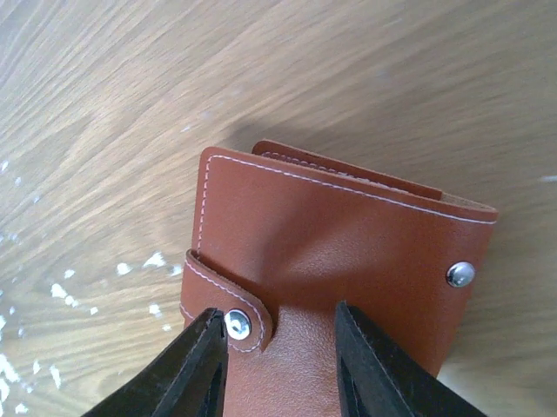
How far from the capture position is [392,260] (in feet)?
0.262

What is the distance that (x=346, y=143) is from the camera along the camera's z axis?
0.322 ft

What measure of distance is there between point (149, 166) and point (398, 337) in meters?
0.113

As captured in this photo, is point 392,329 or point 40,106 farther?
point 40,106

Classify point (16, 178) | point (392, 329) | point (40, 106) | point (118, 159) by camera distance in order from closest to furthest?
point (392, 329), point (118, 159), point (40, 106), point (16, 178)

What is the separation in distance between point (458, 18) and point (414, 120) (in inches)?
0.98

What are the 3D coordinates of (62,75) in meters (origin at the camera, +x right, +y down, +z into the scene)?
(-0.107, -0.066, 0.165)

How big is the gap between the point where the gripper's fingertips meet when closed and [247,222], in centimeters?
3.1

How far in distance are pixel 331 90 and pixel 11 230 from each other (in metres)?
0.223

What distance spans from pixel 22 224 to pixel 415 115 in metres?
0.229

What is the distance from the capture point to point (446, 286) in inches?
2.99

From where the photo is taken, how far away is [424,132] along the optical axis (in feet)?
0.287

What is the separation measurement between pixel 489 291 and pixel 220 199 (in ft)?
0.254

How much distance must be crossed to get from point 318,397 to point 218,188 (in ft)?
0.222

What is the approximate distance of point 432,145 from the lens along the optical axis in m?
0.087

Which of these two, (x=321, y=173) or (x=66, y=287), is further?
(x=66, y=287)

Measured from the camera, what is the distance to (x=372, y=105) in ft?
0.306

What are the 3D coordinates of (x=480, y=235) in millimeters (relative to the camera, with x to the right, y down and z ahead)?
(43, 6, 73)

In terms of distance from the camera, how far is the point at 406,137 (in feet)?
0.294

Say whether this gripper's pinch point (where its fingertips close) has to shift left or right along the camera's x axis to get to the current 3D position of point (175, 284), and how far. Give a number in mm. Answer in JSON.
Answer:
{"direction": "left", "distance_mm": 44}

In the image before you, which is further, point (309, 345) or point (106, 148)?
point (106, 148)

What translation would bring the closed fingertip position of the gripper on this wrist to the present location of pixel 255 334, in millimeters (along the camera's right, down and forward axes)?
(-8, 4, 4)

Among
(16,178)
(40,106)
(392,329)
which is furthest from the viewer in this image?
(16,178)

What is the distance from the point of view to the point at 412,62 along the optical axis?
0.285 feet

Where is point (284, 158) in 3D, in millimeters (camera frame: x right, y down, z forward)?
(1, -16, 104)

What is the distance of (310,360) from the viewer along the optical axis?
95 mm

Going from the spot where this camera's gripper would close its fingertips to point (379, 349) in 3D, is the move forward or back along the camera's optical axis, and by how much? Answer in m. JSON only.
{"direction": "back", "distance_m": 0.028}
